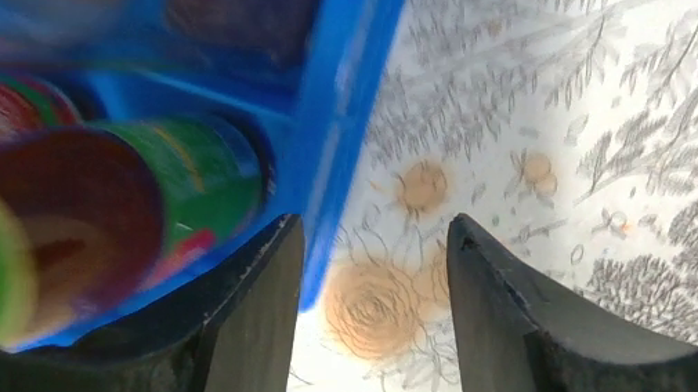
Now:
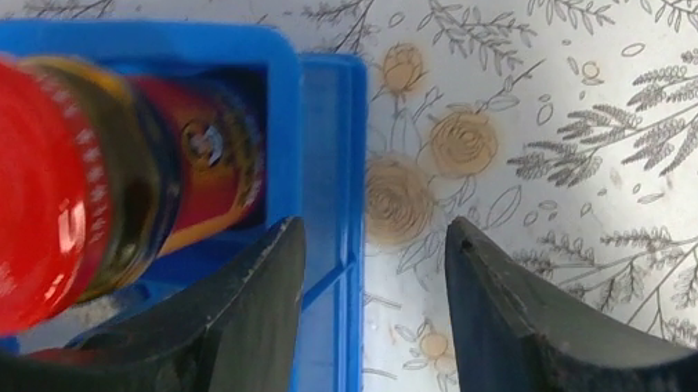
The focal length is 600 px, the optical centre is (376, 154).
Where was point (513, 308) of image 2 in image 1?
on the gripper
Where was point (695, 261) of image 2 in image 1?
out of view
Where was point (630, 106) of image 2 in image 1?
out of view
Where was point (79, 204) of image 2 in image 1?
out of view
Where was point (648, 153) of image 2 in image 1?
out of view
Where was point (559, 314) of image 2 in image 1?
on the gripper
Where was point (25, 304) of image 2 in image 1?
out of view
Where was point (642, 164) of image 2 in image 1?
out of view
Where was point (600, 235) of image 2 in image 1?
out of view
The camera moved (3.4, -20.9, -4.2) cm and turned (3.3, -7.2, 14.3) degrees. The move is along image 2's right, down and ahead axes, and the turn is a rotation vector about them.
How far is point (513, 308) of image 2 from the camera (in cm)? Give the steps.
Match in image 1: it moves with the camera, so can't triangulate
Depth ≈ 8.7 cm
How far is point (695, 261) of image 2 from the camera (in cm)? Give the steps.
Match in image 1: out of view, so can't triangulate
Depth ≈ 22.4 cm
